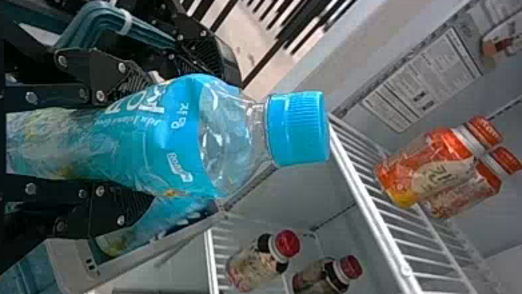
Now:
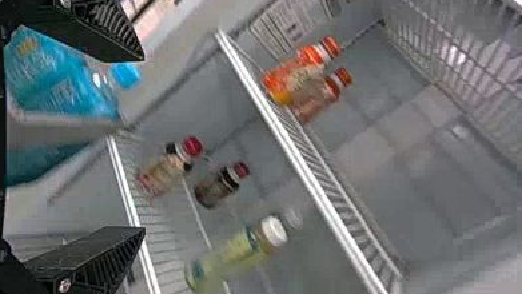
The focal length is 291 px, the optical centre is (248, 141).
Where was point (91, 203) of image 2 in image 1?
[194, 269]
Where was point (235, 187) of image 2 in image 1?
[342, 289]
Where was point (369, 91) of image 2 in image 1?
out of view
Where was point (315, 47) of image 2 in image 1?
[457, 132]
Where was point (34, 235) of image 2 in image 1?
[145, 291]
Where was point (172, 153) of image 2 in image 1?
[265, 251]
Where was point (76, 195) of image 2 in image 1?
[180, 262]
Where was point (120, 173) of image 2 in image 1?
[211, 261]
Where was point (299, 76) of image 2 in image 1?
[431, 174]
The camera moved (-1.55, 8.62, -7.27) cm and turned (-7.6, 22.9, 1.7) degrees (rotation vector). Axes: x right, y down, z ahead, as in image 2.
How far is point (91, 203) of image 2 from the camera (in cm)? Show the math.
In image 1: (194, 269)
Lens distortion: small
With the camera's turn undone = (194, 269) rotated by (7.6, -22.9, -1.7) degrees = (67, 245)
Parallax in y = 245 - 203 = 42 px
Pixels from centre = 245 - 141 = 104 px
Depth = (focal length * move down - pixels from centre * move ahead) / parallax = (291 * 8.62 - 104 * (-7.27)) / 42 = (2508.42 - (-756.08)) / 42 = 3264.5 / 42 = 77.7 cm
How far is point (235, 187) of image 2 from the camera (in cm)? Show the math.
In image 1: (342, 289)
Lens distortion: small
With the camera's turn undone = (342, 289) rotated by (7.6, -22.9, -1.7) degrees = (224, 237)
Parallax in y = 237 - 187 = 50 px
Pixels from centre = 237 - 141 = 96 px
Depth = (focal length * move down - pixels from centre * move ahead) / parallax = (291 * 8.62 - 96 * (-7.27)) / 50 = (2508.42 - (-697.92)) / 50 = 3206.34 / 50 = 64.1 cm
